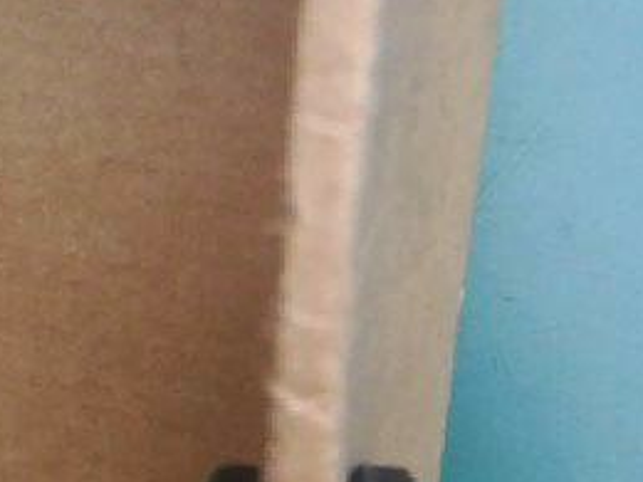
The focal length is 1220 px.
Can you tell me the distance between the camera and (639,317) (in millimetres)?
300

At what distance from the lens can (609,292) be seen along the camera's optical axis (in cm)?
30.0

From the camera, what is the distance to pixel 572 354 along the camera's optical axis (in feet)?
0.985

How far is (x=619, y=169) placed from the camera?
11.88 inches

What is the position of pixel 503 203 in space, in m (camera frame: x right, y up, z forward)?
(0.045, 0.009, 0.304)

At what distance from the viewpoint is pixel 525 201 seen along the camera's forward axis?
303 mm

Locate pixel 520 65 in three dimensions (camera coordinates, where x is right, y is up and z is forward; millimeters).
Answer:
(50, 44, 305)

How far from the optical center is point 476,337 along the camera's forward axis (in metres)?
0.303

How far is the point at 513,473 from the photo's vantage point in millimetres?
300

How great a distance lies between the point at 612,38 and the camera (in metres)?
0.303

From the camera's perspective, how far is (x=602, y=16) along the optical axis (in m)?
0.304

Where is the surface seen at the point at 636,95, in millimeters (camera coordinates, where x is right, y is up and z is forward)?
(77, 36, 302)
